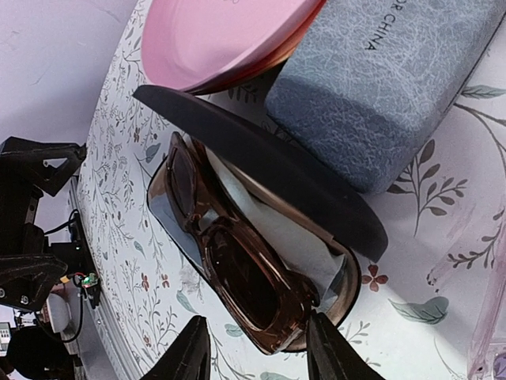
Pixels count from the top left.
What's the sideways correction so the jaws line up with the pink plate at (195, 39), in m? No need to be exact. Positive means right.
=> -0.05
What's the sideways correction so the jaws line up with the grey case at (378, 69), in m? No need to be exact. Count right as positive.
=> 0.04
Give the up/down error between the gripper's forward axis and the grey case at (378, 69), measured in the wrist camera view. Measure in m. No need to be exact. Positive means up.
=> 0.09
Looking at the wrist feed, should the fingers be moved up or down to point at the pink plate at (195, 39)?
=> up
Tell me how much farther the gripper must advance to line up with the pink plate at (195, 39). Measure in m. No need to be exact.
=> 0.16
